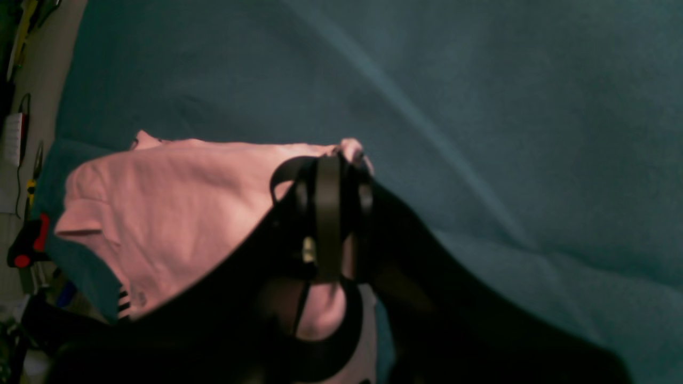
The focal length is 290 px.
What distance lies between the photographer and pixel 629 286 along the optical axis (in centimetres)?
10.6

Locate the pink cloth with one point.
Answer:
(176, 202)

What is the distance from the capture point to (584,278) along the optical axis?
11.2 centimetres

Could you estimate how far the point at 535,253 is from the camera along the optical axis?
0.12m

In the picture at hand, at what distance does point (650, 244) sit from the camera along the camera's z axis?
0.10m
